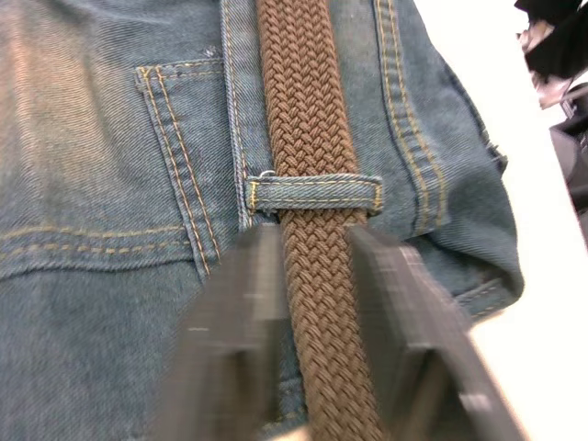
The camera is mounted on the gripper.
The z-distance from the camera to the back pocket located at (175, 156) is 0.133 meters.
Looking through the camera, the surface at (318, 177) is about 0.124 meters away.
Of the surface at (49, 341) and the surface at (262, 100), the camera is closer to the surface at (49, 341).
By my estimate, the surface at (144, 104) is 0.141 meters from the camera.
